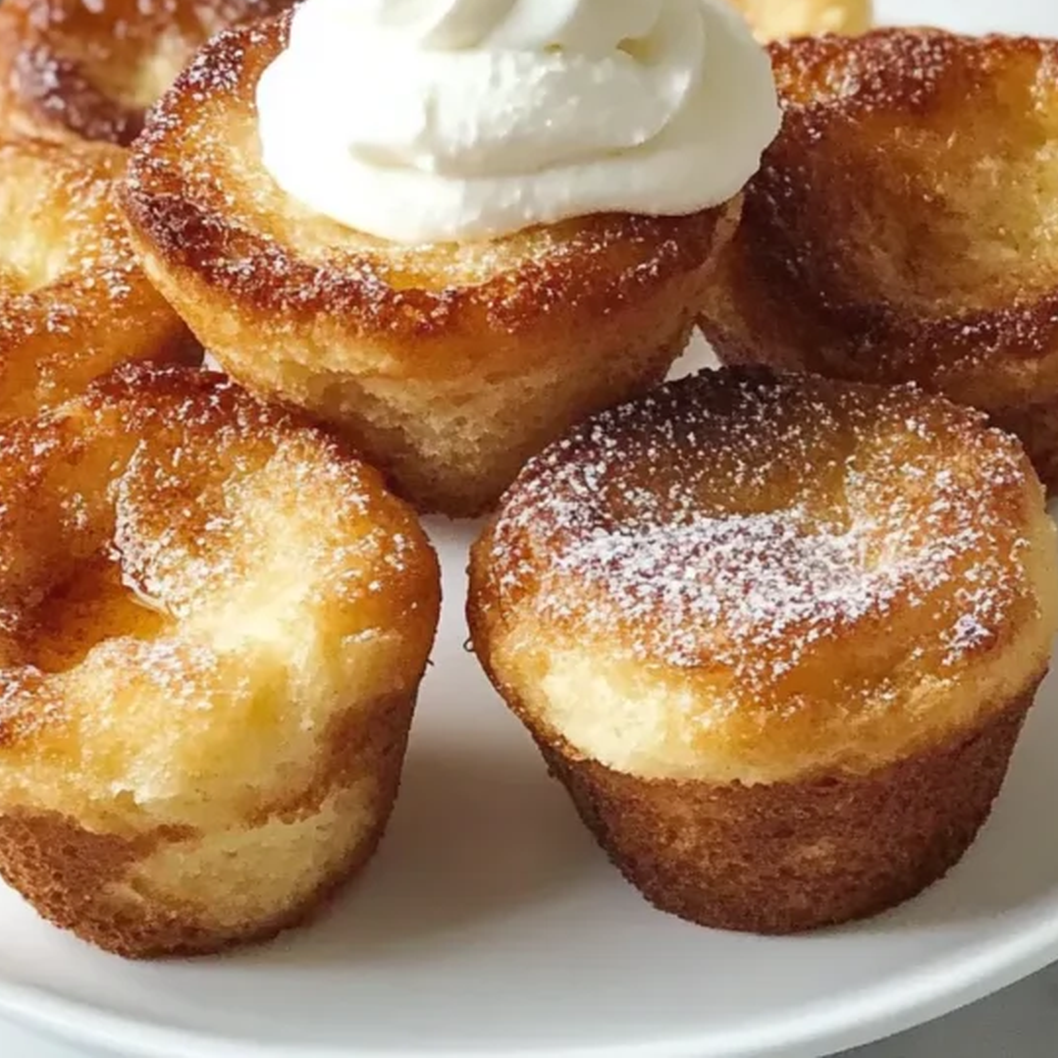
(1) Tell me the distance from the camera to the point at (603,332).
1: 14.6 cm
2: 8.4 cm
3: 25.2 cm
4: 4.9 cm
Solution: 3
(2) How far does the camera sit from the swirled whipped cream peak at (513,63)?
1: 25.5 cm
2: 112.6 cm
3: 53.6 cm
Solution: 1
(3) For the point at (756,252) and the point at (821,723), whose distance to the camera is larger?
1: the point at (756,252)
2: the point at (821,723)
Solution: 1
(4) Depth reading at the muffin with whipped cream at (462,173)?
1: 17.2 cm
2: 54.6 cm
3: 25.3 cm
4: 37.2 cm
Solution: 3
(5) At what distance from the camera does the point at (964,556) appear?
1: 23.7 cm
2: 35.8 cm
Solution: 1
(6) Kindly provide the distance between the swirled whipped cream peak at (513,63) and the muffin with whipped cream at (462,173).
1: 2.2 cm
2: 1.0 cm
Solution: 2
